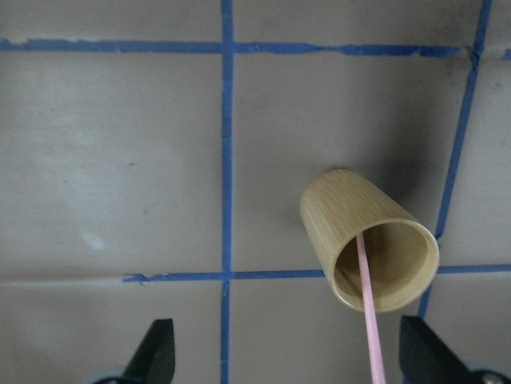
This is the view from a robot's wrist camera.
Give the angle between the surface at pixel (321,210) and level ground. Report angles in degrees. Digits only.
90
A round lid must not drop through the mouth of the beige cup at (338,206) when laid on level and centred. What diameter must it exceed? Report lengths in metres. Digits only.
0.078
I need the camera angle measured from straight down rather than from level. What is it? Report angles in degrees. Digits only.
20
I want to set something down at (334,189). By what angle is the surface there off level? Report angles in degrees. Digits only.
90
